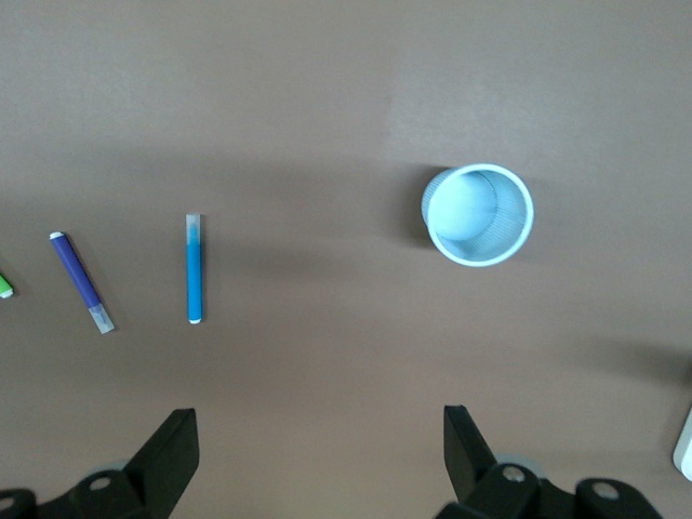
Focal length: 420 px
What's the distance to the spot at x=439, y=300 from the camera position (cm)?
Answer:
48.3cm
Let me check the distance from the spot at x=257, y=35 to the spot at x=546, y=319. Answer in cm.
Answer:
44.1cm
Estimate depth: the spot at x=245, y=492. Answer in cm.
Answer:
57.4cm
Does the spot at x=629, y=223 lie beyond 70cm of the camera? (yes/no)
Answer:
No
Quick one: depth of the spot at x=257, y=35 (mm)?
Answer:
424mm
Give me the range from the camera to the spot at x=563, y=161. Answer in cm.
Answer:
43.4cm
